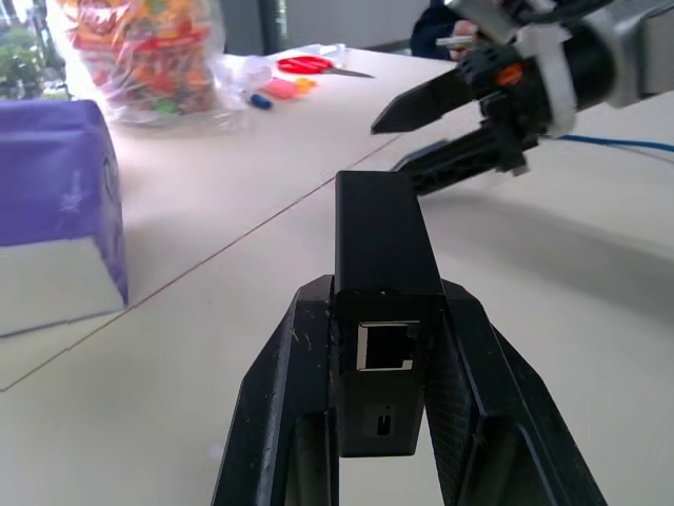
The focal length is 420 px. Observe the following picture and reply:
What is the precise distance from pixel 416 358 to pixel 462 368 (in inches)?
0.61

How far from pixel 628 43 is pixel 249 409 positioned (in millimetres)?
238

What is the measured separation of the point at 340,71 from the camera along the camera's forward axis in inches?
23.01

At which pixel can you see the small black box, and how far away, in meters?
(381,316), 0.074 meters

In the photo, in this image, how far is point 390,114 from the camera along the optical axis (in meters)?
0.28

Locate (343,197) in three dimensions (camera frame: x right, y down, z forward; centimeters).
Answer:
(0.2, -1.4, 9.9)

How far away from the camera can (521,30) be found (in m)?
0.20

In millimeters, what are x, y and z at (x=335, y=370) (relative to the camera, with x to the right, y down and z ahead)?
(0, 19, 71)

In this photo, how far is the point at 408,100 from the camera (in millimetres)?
274

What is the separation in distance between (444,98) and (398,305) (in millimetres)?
231

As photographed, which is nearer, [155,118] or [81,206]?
[81,206]

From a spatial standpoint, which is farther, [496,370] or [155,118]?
[155,118]

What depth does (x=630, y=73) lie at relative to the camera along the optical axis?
201 millimetres

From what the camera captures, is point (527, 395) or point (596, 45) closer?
point (527, 395)

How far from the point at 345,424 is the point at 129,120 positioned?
374mm

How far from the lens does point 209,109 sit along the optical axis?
40.6cm

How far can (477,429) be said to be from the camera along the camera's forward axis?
5.9 centimetres

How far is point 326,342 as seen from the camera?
0.07m
